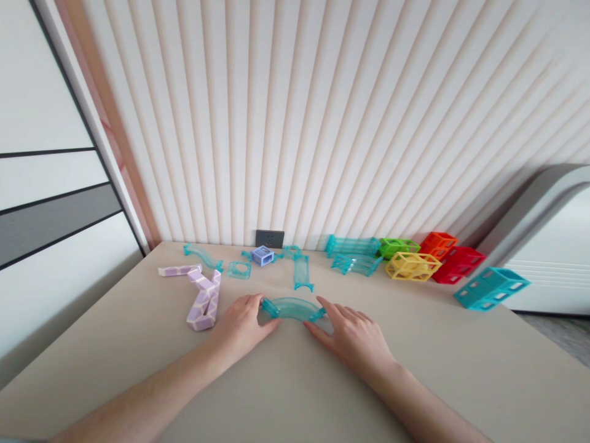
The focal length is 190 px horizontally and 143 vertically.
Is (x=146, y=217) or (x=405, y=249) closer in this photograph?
(x=146, y=217)

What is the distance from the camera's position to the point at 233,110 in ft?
1.184

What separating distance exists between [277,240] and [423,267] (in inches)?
15.81

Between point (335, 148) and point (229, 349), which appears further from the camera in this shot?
point (335, 148)

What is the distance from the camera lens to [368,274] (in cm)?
57.0

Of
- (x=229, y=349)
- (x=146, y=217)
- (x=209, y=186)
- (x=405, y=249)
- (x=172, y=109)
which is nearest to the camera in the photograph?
(x=229, y=349)

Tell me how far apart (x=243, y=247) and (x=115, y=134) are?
1.653 feet

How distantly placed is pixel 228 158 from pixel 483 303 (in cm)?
76.3

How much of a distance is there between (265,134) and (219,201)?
257 millimetres

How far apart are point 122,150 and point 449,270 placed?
36.08 inches

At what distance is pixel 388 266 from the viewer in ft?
2.000

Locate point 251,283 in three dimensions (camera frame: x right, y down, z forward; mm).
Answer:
(-114, 206, 481)

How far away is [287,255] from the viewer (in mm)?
591

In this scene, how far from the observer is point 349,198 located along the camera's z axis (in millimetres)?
535

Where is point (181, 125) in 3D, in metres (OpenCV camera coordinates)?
(-0.245, -0.273, 0.371)

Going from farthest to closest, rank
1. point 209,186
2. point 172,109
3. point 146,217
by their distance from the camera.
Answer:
point 146,217 → point 209,186 → point 172,109

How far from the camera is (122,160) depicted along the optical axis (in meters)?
0.405

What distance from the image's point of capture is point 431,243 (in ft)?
2.108

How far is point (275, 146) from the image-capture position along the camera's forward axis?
422 millimetres

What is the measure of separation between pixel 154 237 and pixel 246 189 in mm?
405

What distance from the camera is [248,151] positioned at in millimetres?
424

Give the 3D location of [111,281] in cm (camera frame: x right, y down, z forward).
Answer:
(-44.1, 19.1, 40.9)
